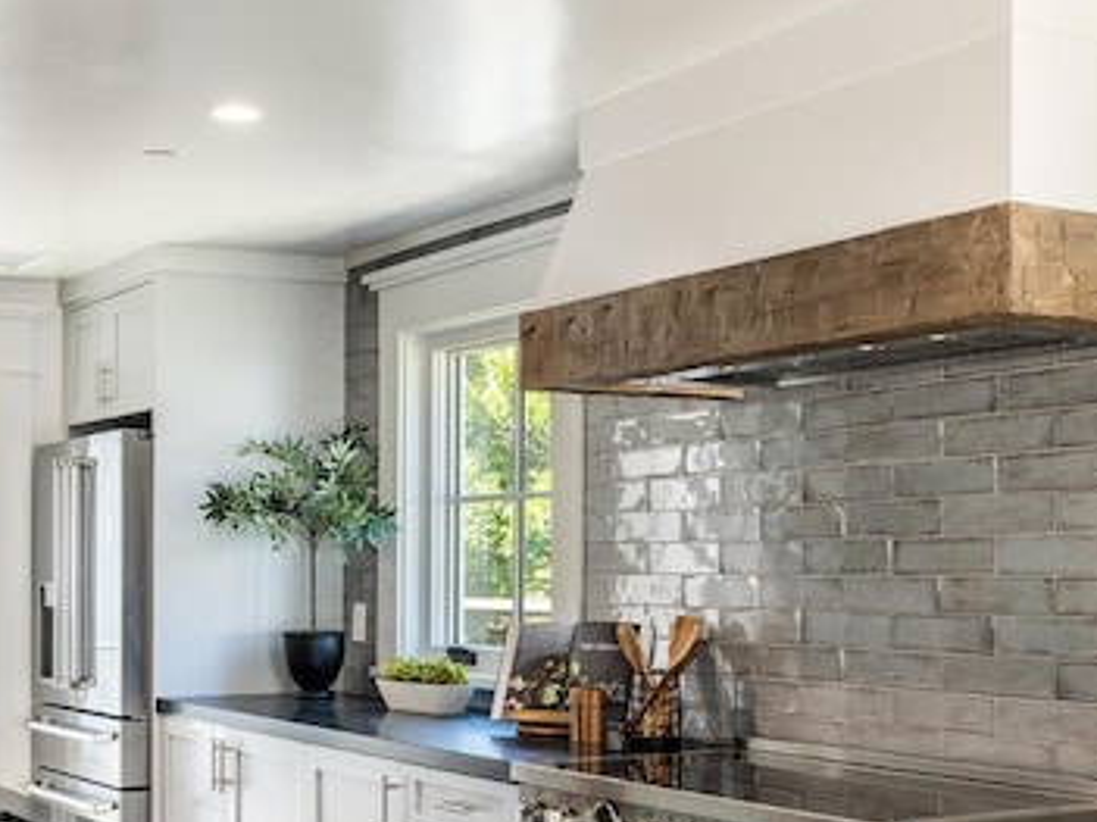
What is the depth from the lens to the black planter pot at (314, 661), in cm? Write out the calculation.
Edges: (316, 627), (316, 696)
True size across the view ≈ 21.1 cm
Size in pixels = 696 − 627 = 69 px
Focal length ≈ 1880 px
Depth = focal length × true size ÷ size in pixels = 1880 × 21.1 ÷ 69 = 574.9 cm
